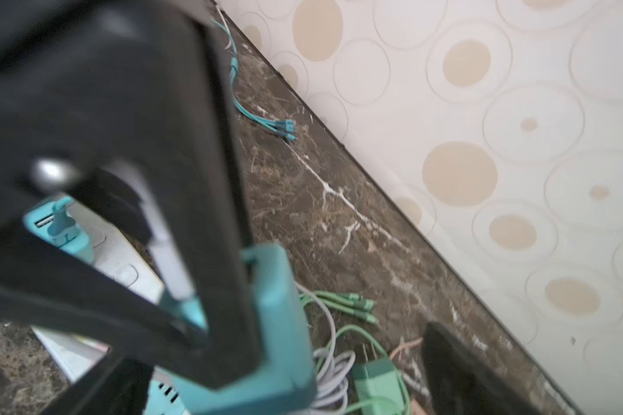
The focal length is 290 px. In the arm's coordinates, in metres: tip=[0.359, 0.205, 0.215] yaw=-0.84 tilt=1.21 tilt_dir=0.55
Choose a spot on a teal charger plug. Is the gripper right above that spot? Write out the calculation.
Teal charger plug: pixel (276, 390)
Going straight down, the gripper lands at: (285, 339)
Gap right in the picture: about -0.004 m
Gap up in the picture: about -0.013 m
Picture right, in the arm's axes = (cos(yaw), sin(yaw)) = (cos(-0.84), sin(-0.84)) = (0.667, -0.745)
Picture up, in the arm's axes = (-sin(yaw), cos(yaw)) = (0.745, 0.667)
Move = gap right * picture right + gap up * picture up = -0.004 * (0.667, -0.745) + (-0.013) * (0.745, 0.667) = (-0.012, -0.006) m
Goal = tip + move = (0.359, 0.205) + (-0.012, -0.006) = (0.347, 0.199) m
Length of the move = sqrt((-0.012)^2 + (-0.006)^2) = 0.013 m
Lined up (within 0.02 m)? 0.013 < 0.02, so yes
